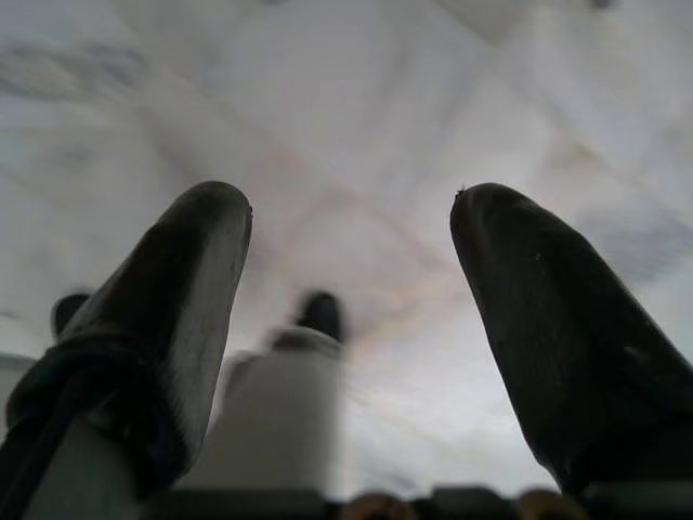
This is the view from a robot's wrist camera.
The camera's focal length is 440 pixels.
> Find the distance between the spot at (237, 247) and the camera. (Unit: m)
0.094
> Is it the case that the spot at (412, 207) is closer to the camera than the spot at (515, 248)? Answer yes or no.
No.
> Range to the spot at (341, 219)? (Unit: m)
0.602
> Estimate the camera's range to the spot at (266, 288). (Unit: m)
0.610
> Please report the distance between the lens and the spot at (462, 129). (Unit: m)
0.593
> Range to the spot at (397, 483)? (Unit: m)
0.628
